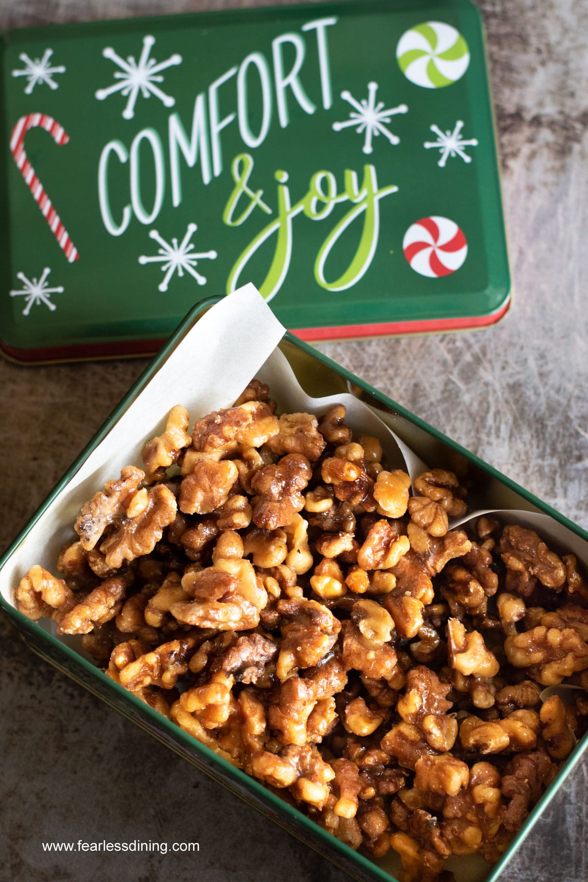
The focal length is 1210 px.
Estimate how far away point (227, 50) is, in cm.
50.4
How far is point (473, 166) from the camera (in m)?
0.494
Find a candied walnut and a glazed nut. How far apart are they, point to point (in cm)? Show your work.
Candied walnut: pixel (222, 597), depth ~ 37.2 cm
Glazed nut: pixel (107, 506), depth ~ 38.7 cm
Gap in the image plane ~ 4.7 cm
Depth gap = 38.7 - 37.2 = 1.5 cm
Total distance = sqrt(gap in the image plane**2 + depth gap**2) = sqrt(4.7**2 + 1.5**2) = 4.9 cm
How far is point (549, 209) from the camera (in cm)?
50.7
